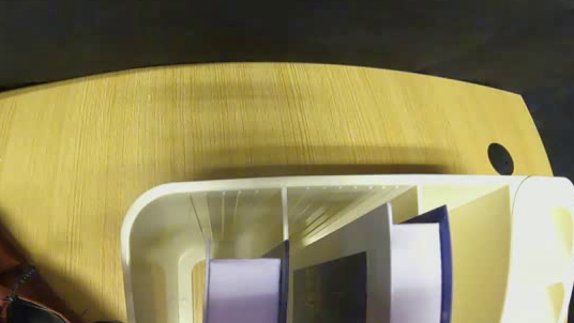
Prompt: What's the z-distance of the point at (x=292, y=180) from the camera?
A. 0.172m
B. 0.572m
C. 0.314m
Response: A

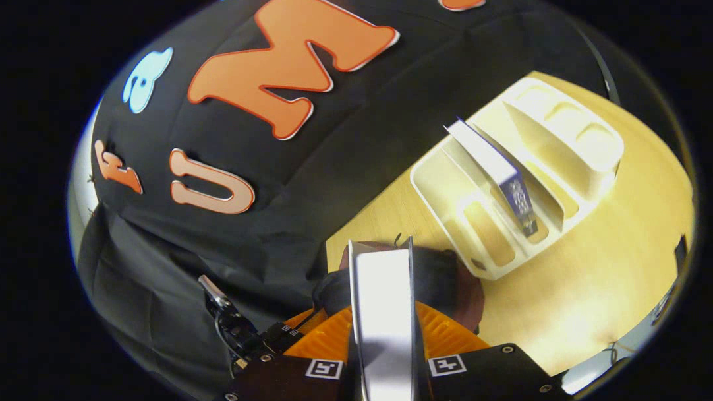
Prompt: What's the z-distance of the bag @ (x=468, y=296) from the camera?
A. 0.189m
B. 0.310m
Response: B

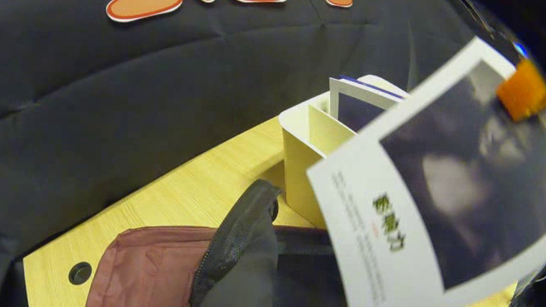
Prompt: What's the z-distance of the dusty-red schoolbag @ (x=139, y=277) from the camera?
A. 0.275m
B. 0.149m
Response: A

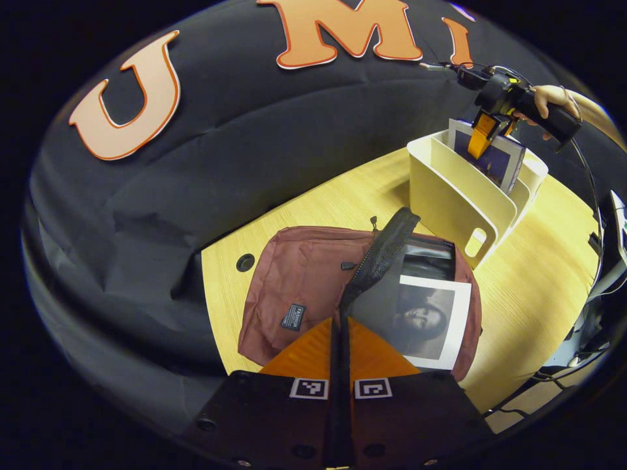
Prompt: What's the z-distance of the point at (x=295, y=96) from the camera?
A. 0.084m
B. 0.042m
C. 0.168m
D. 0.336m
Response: D

